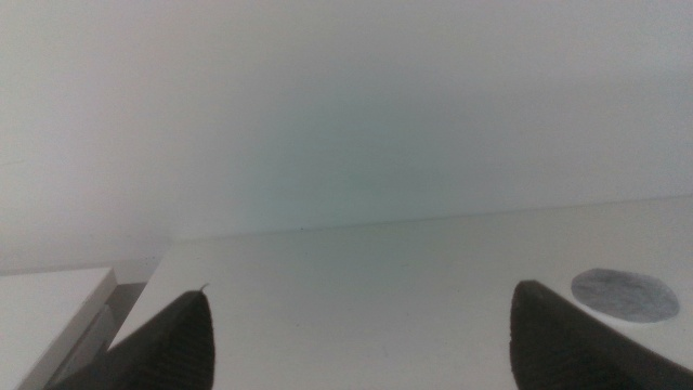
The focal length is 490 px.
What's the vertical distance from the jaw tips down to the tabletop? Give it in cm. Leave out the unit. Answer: 20.8
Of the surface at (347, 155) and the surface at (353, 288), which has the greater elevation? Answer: surface at (347, 155)
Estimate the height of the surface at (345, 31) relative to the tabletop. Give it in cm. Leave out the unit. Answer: 25.0
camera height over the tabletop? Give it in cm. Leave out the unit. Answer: 27.9
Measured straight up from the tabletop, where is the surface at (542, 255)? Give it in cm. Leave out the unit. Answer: 0.0
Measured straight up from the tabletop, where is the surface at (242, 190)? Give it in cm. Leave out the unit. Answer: 6.4
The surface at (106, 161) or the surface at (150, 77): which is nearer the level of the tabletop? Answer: surface at (106, 161)
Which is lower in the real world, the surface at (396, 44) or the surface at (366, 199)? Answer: surface at (366, 199)
